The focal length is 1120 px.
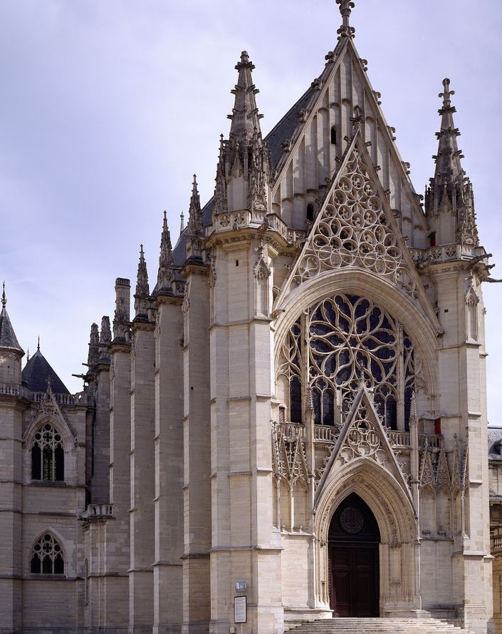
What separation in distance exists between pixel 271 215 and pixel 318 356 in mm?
5941

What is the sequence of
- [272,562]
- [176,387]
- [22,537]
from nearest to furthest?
[272,562]
[176,387]
[22,537]

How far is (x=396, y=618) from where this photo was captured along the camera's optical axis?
4096cm

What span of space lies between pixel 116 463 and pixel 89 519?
10.1 feet

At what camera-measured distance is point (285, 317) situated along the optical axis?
1703 inches

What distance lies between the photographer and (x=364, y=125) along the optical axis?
47.3m

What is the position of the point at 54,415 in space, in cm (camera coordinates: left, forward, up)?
(1063, 6025, -532)

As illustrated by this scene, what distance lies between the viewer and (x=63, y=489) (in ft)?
195

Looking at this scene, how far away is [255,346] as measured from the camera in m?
41.1

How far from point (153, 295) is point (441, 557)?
17.5 m

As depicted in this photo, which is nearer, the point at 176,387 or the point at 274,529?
the point at 274,529

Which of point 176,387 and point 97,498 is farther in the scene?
point 97,498

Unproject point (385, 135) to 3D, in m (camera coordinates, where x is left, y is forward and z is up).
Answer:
(-5.74, 47.76, 7.74)

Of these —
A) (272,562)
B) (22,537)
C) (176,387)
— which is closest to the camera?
(272,562)

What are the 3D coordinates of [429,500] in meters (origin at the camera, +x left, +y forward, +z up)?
(-7.05, 44.03, -7.22)

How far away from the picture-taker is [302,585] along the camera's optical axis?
40700mm

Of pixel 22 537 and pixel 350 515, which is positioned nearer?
pixel 350 515

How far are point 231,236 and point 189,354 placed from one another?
5.73 m

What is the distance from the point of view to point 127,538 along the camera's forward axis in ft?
179

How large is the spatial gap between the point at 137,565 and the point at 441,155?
2259cm

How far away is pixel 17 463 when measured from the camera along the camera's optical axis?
192ft

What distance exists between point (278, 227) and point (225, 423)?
26.3 ft

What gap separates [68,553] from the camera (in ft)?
192
